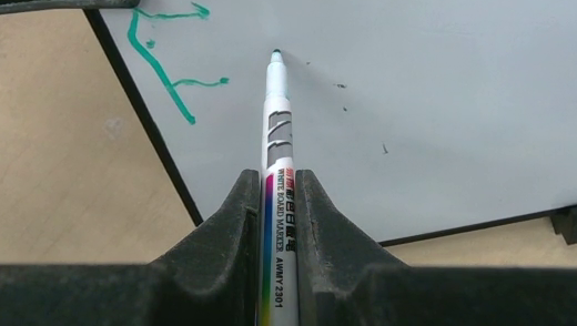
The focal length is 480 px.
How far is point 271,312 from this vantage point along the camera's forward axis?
0.108 m

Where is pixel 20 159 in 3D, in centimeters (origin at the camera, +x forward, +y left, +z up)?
(35.6, 20.0, 0.3)

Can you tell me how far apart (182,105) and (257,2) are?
64 mm

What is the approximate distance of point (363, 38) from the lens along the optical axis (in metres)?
0.202

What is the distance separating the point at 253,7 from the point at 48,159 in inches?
9.47

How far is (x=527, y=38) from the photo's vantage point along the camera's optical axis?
20.6 centimetres

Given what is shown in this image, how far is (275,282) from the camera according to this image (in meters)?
0.113

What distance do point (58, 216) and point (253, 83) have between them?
0.698ft

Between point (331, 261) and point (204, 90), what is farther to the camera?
point (204, 90)

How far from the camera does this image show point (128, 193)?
345 millimetres

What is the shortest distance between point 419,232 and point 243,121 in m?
0.136

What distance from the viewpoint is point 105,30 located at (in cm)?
19.3

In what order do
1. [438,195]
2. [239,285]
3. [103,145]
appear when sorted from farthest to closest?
[103,145] → [438,195] → [239,285]

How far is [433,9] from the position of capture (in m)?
0.194

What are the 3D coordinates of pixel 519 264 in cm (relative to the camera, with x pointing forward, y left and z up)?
(31.6, -14.9, -6.5)

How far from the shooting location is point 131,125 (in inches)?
13.89

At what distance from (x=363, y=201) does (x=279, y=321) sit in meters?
0.174

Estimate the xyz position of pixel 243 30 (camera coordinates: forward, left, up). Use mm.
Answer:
(195, 19, 55)

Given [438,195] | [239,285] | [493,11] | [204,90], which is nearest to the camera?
[239,285]

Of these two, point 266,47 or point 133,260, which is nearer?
point 266,47

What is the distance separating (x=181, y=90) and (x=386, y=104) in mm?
96

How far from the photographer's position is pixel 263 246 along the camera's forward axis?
4.76 inches
